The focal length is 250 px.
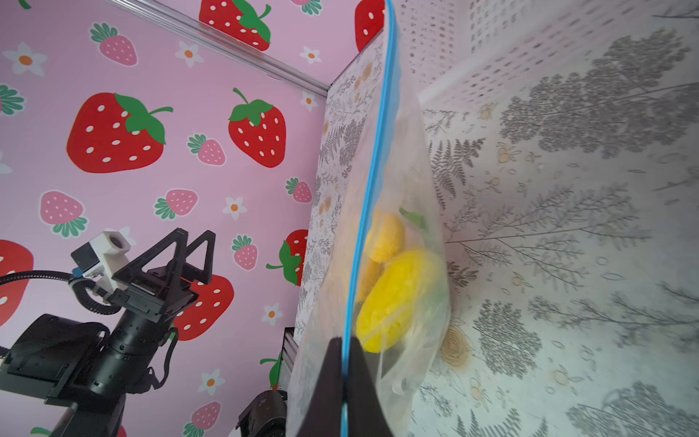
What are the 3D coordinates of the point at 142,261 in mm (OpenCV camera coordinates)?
(-239, 54, 288)

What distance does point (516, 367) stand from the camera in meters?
0.22

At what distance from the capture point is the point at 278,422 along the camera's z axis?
0.39 metres

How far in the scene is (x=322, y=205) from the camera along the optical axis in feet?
2.19

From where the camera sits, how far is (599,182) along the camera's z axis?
0.629 feet

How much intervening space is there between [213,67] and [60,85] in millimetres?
314

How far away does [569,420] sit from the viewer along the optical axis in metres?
0.18

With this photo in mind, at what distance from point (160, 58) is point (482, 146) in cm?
77.3

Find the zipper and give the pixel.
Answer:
[372,170]

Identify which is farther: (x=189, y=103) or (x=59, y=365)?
(x=189, y=103)

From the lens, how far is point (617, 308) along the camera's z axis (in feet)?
0.57

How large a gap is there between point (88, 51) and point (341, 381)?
852mm

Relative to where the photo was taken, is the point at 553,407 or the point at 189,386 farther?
the point at 189,386

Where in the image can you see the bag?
[415,226]

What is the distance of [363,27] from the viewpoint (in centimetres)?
58.1

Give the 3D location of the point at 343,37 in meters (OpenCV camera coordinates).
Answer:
(-0.007, -0.415, 0.621)

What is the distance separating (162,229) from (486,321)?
0.71 m

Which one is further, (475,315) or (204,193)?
(204,193)

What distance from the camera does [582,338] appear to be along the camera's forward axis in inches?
7.32
